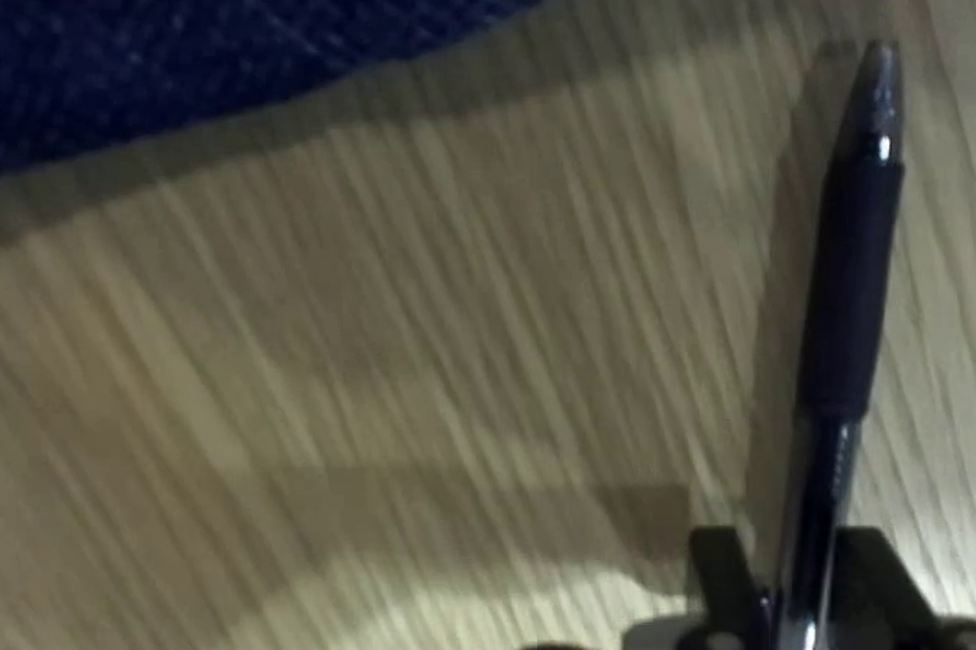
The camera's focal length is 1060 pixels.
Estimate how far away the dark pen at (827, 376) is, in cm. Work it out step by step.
Physical span ≈ 1.1 cm
Edge pixels: (798, 372), (871, 382)
Apparent span = sqrt((871 - 798)^2 + (382 - 372)^2) = 74 px
Depth = focal length * physical span / apparent span = 1060 * 1.1 / 74 = 15.8 cm
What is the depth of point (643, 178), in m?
0.155
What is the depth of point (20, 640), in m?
0.179
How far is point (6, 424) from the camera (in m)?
0.165
